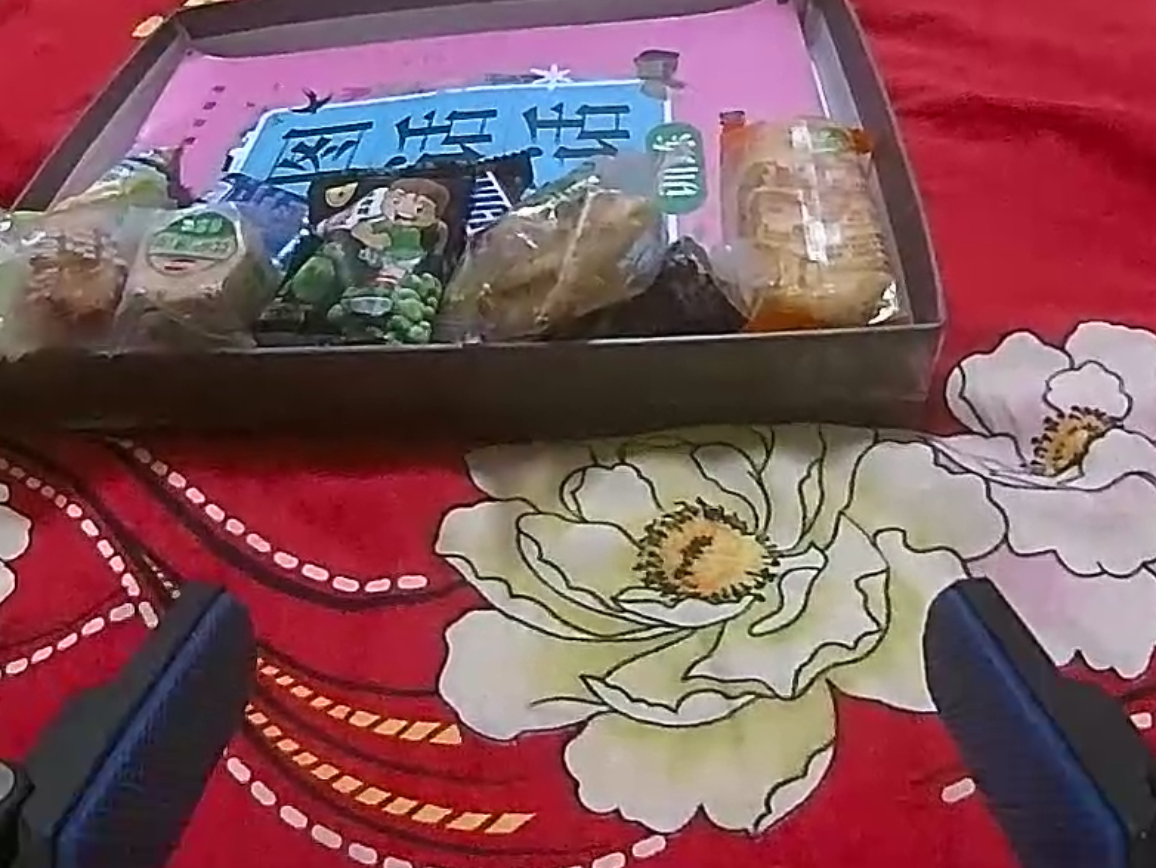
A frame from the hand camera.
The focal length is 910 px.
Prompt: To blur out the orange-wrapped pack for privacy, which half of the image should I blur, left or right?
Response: right

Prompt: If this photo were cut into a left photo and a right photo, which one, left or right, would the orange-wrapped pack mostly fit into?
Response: right

